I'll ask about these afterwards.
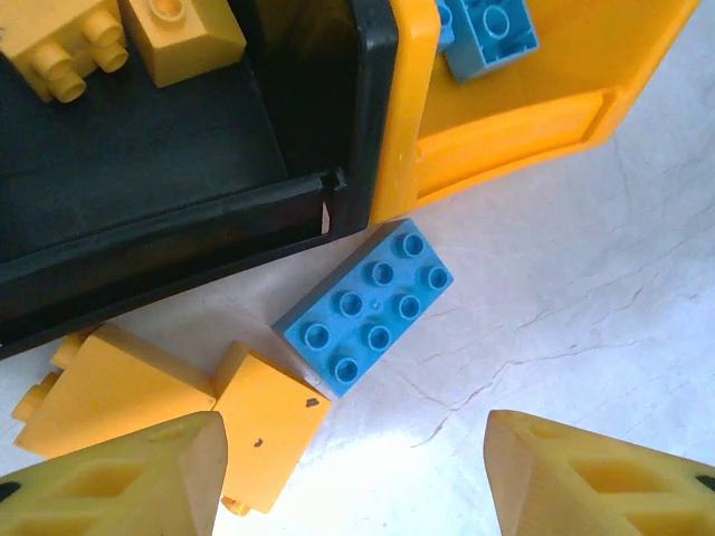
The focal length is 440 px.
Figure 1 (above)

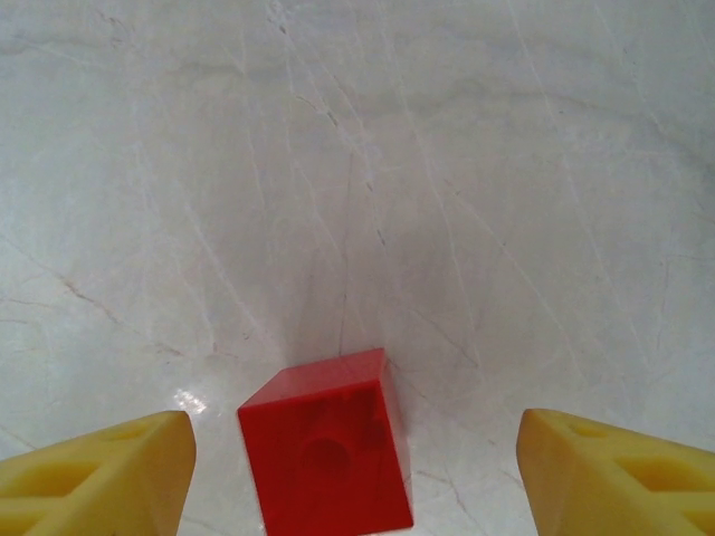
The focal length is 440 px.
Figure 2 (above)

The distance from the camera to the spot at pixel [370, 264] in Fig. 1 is 0.158 meters.
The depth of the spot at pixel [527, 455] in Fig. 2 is 0.088 meters.
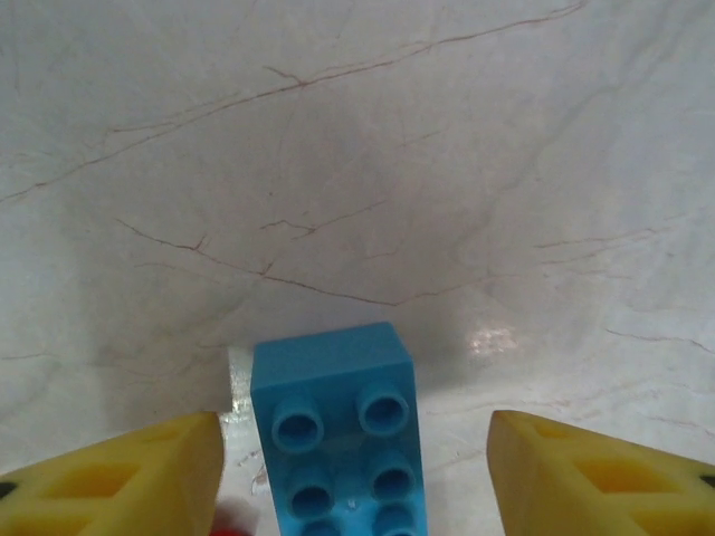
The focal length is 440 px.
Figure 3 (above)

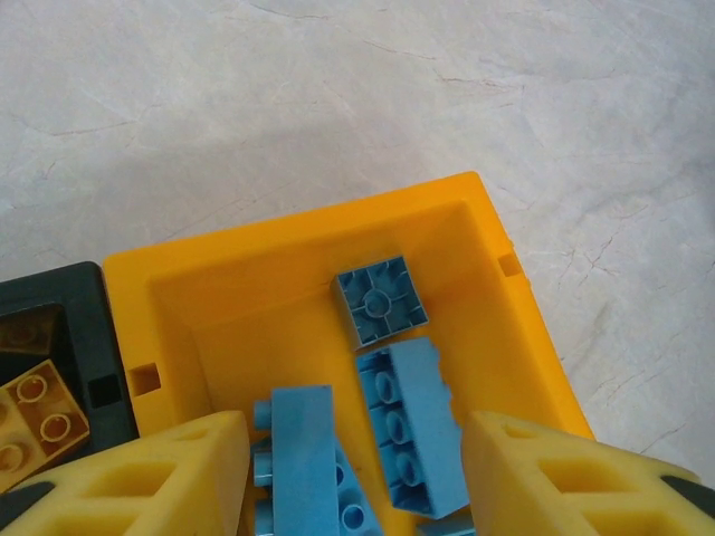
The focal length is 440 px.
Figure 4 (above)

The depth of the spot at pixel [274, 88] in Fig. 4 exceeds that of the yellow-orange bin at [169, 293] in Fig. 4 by 0.104 meters.
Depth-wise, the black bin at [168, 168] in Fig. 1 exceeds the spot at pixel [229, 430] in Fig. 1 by 0.022 meters.
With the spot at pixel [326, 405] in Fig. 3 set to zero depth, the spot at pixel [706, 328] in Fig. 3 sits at 0.033 meters.
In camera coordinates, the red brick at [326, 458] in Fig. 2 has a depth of 0.091 meters.
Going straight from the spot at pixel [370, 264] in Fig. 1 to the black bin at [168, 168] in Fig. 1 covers 0.077 meters.
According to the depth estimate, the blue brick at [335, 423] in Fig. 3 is 0.085 meters from the camera.
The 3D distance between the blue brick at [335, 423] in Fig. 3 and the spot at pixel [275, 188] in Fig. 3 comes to 0.049 meters.
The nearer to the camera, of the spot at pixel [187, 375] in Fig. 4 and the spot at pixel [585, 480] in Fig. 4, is the spot at pixel [585, 480] in Fig. 4.
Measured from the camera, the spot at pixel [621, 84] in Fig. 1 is 0.166 meters away.
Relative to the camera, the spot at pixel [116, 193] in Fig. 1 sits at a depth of 0.143 meters.
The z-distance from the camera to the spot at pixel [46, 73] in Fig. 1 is 0.113 meters.
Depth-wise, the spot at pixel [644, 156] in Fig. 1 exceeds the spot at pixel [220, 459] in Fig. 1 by 0.153 meters.
